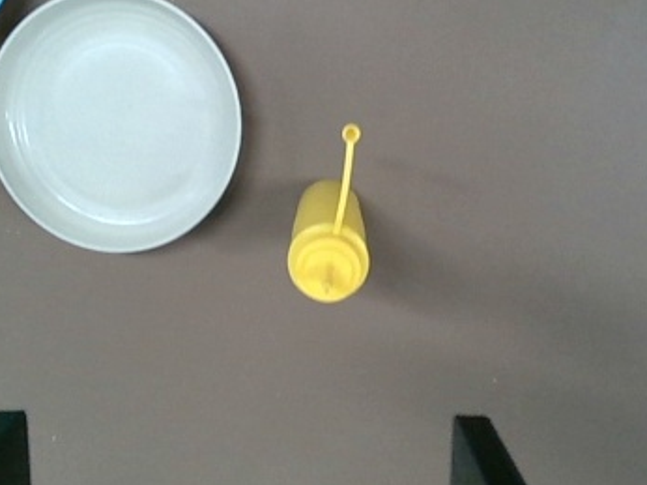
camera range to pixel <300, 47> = 532 mm
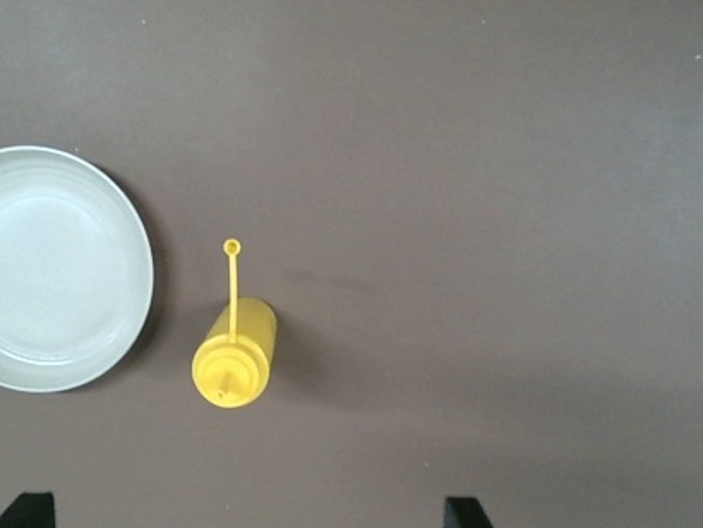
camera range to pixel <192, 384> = 549 mm
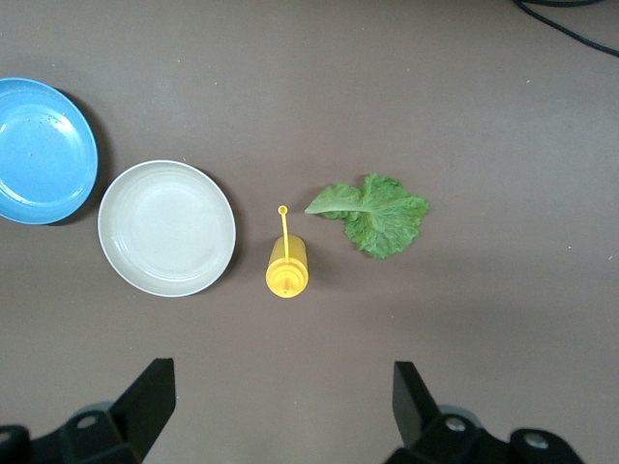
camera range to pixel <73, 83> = 518 mm
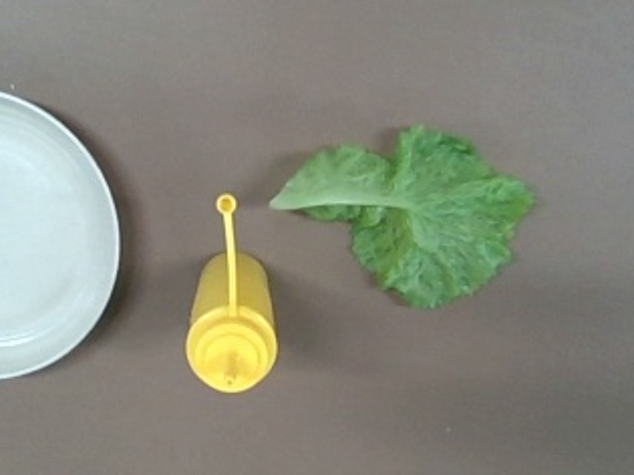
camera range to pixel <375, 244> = 541 mm
